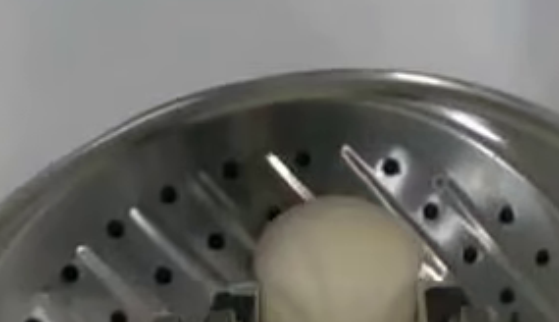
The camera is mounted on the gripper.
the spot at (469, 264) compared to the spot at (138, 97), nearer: spot at (469, 264)
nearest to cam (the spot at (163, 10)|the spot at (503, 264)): spot at (503, 264)
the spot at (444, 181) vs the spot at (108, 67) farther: spot at (108, 67)
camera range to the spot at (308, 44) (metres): 0.398
